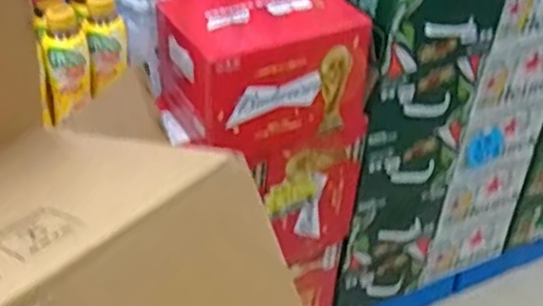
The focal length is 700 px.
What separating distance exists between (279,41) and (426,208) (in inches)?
25.98

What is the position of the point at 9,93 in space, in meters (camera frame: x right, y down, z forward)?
(-0.228, -0.052, 0.605)

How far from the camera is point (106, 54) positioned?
101.5 centimetres

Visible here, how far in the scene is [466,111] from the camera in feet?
4.801

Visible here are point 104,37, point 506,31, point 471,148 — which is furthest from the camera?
point 471,148

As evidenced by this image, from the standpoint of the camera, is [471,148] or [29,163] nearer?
[29,163]

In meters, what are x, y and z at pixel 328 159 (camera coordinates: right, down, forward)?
(0.106, 0.011, 1.314)

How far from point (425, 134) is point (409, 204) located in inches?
7.33

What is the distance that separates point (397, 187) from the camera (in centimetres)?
148.6

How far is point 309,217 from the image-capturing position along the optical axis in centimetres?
138.6

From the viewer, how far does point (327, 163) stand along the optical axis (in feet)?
4.336

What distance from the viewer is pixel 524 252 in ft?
6.349

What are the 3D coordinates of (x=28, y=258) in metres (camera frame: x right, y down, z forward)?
(-0.135, 0.059, 0.391)

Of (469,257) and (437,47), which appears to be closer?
(437,47)

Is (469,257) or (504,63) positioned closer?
(504,63)

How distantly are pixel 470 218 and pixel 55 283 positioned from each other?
4.857 feet

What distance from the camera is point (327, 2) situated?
1.206 meters

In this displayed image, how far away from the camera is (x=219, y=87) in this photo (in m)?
1.074

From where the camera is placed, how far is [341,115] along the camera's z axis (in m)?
1.254

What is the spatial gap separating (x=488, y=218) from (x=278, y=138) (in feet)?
2.589

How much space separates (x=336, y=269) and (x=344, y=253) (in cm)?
4.0

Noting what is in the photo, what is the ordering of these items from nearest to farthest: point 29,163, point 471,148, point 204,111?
point 29,163
point 204,111
point 471,148

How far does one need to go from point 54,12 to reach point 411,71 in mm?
658
